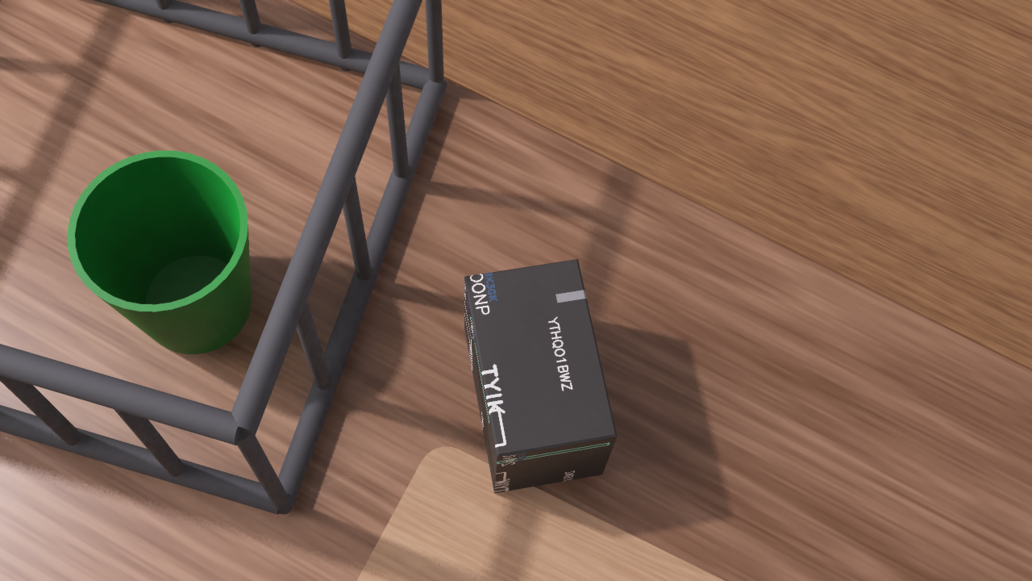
The 3D distance between the cup @ (166, 248) and the box @ (538, 375) comes to 185 millimetres.
The 3D distance between pixel (510, 411) and pixel (639, 353) comes to 98 millimetres.
The direct distance between pixel (622, 99) and pixel (62, 261) works out to 967 millimetres.
